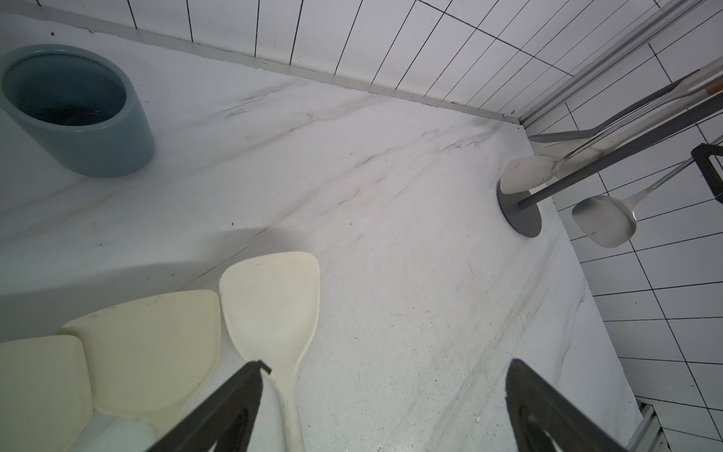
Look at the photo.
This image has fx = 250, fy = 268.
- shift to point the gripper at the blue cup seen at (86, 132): Left by 21.3 cm / up by 6.2 cm
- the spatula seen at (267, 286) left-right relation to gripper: Left
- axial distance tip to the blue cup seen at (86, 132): 13.5 cm
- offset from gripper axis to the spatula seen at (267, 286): Left by 10.4 cm / down by 7.2 cm
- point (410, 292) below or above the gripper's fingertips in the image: Above
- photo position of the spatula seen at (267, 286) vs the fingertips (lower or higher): Higher
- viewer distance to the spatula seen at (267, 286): 24.8 cm
